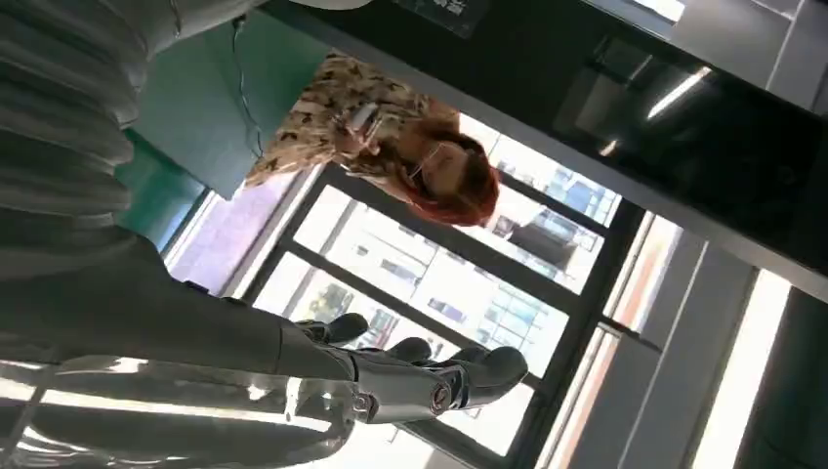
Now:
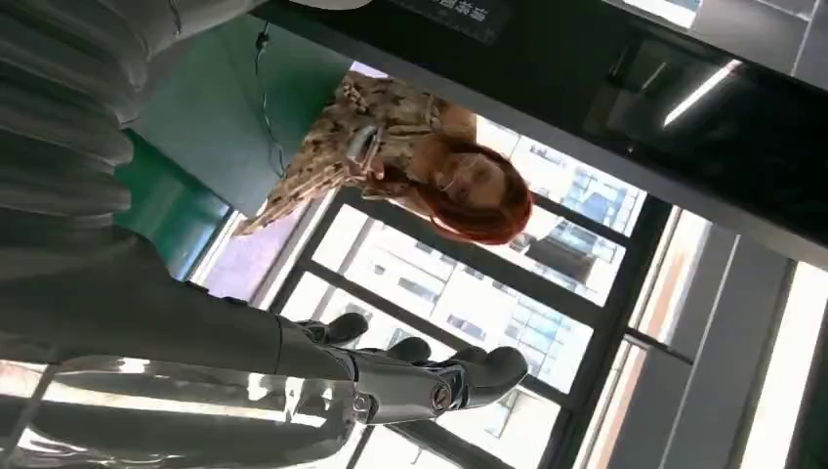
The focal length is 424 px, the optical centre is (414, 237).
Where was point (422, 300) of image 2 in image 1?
[404, 282]
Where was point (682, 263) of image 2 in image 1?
[657, 254]
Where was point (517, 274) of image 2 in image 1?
[499, 259]
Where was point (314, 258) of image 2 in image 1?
[296, 238]
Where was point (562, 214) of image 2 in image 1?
[545, 202]
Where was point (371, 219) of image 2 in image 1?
[354, 200]
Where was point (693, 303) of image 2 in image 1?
[666, 294]
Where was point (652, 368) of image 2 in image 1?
[623, 355]
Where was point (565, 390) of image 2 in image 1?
[540, 374]
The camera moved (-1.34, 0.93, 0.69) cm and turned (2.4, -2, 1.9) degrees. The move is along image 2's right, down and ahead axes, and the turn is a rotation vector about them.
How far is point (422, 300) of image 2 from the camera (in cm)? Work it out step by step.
Match in image 1: (404, 282)
Lens distortion: small
Without the rotation = (404, 282) rotated by (-2.4, 2, -1.9) degrees = (421, 300)
Disparity in x = 421 - 422 = -1 px, too small to triangulate
Estimated depth ≈ 286.7 cm
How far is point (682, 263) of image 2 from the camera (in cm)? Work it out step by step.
Match in image 1: (657, 254)
Lens distortion: small
Without the rotation = (657, 254) rotated by (-2.4, 2, -1.9) degrees = (678, 264)
Disparity in x = 678 - 682 = -4 px, too small to triangulate
Estimated depth ≈ 266.0 cm
